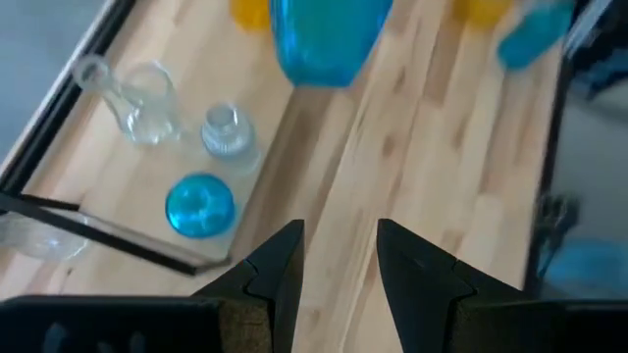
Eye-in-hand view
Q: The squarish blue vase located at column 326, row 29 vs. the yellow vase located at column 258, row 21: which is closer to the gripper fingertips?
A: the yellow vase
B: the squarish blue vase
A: B
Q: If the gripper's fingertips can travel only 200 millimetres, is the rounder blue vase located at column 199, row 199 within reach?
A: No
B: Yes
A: A
